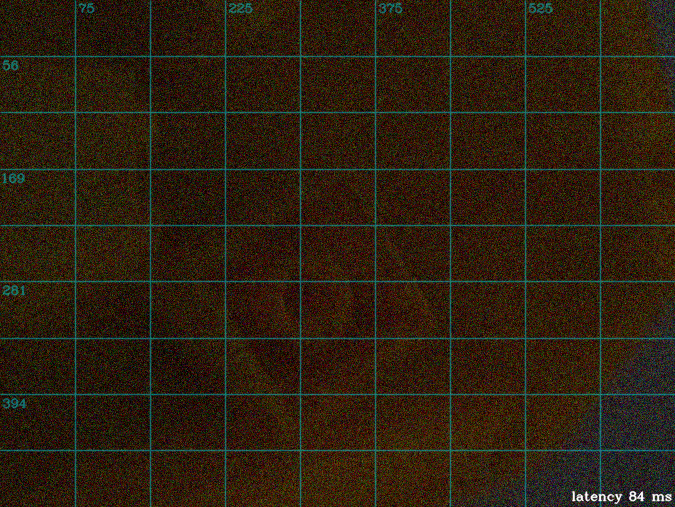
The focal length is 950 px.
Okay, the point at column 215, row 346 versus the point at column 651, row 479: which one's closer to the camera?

The point at column 215, row 346

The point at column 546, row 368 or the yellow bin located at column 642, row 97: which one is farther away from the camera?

The point at column 546, row 368

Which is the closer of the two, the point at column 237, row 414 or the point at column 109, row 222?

The point at column 109, row 222

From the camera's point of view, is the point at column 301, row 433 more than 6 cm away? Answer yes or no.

Yes

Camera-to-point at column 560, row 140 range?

14.7 cm

